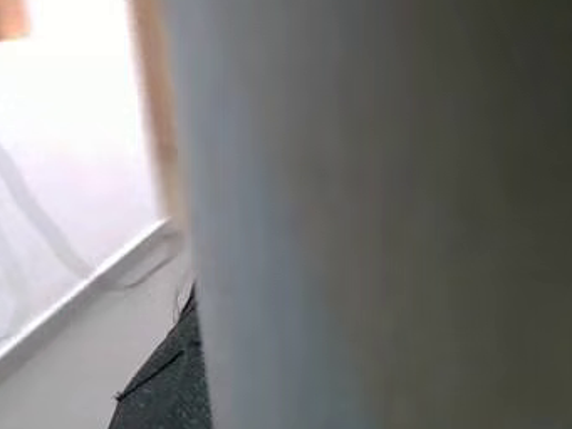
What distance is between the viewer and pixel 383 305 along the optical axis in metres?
0.051

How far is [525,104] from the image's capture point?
0.044 metres

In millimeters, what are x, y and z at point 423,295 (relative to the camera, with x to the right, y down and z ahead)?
(10, 6, 50)

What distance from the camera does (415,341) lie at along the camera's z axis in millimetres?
52

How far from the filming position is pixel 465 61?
0.143 feet

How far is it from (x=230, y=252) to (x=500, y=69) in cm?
2.5

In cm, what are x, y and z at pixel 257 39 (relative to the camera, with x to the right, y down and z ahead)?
(-0.2, -1.2, 4.6)

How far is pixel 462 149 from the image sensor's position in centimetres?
4.5

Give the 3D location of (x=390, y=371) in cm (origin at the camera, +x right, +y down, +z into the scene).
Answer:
(0.8, 1.2, 5.4)

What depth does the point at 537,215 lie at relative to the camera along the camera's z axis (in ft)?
0.150

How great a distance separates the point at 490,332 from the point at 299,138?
20 millimetres

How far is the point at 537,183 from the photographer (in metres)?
0.045

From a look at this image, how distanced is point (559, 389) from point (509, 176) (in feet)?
0.060

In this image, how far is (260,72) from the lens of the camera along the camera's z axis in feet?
0.155

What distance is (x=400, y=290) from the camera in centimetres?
5.1
